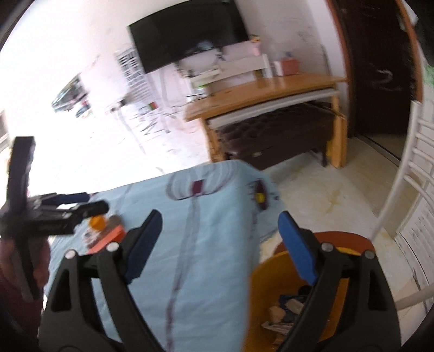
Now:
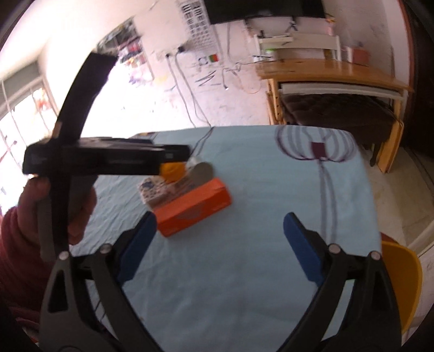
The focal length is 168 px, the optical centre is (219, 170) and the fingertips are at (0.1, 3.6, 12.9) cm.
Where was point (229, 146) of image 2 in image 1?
[137, 198]
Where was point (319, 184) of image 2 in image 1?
[186, 218]
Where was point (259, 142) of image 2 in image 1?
[157, 191]
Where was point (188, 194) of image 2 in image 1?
[105, 238]
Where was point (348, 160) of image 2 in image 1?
[222, 189]
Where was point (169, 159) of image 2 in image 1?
[85, 216]
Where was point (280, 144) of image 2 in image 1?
[169, 190]
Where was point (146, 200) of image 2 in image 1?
[85, 245]
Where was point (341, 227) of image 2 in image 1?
[196, 250]
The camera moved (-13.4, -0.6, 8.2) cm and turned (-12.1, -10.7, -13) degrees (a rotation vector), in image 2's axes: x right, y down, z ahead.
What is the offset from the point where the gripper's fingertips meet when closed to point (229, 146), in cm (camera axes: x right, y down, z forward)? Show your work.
Match in image 1: (137, 198)
Lens distortion: too large to triangulate
Depth by eye ≈ 28.2 cm
Right of the camera ≈ 1.6 cm
Down from the camera ≈ -4.2 cm
From the fingertips = (right, down, depth) - fingertips = (1.6, -4.2, 28.2) - (0.1, 3.6, 12.9) = (1.5, -7.8, 15.3) cm
Between the fingers? no
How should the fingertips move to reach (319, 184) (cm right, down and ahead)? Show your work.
Match in image 1: (186, 218)
Lens distortion: too large to triangulate
Depth by eye ≈ 18.0 cm
Right of the camera ≈ 12.2 cm
Down from the camera ≈ 1.7 cm
From the fingertips = (right, down, depth) - fingertips = (12.2, 1.7, 18.0) - (0.1, 3.6, 12.9) = (12.1, -1.9, 5.1) cm
Between the fingers? no
